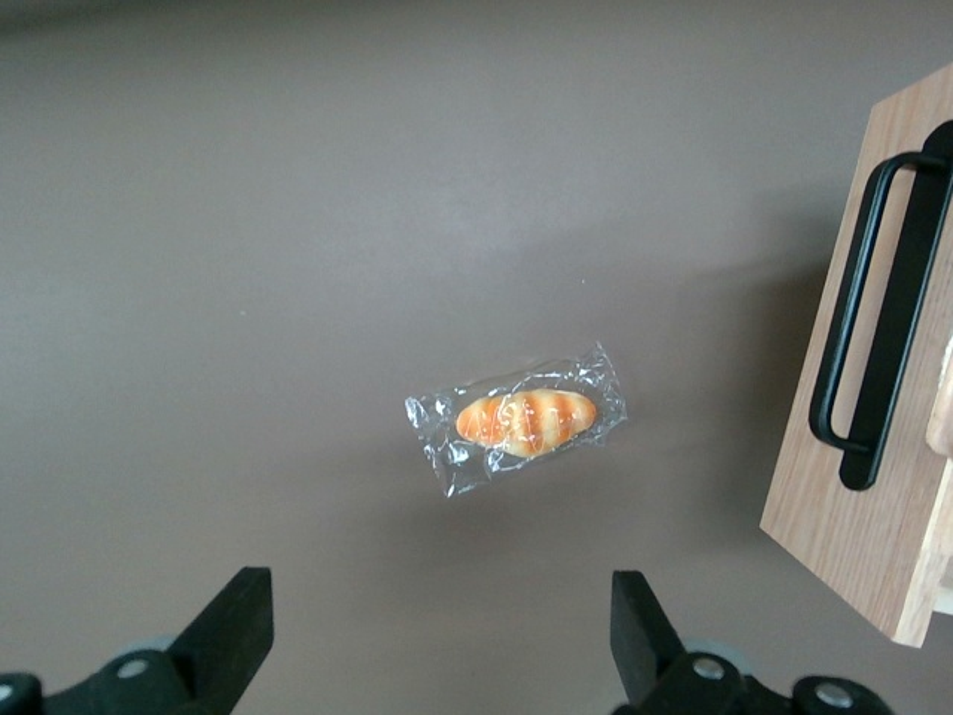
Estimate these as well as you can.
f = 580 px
Operator: In image space from the wrist cam, does the gripper go up or down toward the handle at (879, 319)?
Robot: Shift up.
Operator: Suppose you drive the end effector forward by 300 millimeters. Would you still come up short of the handle at (879, 319)? Reply YES or NO.
Robot: NO
Operator: Am I, at my fingertips, closer than 200 millimeters to the wrapped roll at (520, 422)? Reply YES or NO.
Robot: NO
Operator: On which side, left or right, of the fingers is the handle at (879, 319)?
Robot: My answer: right.
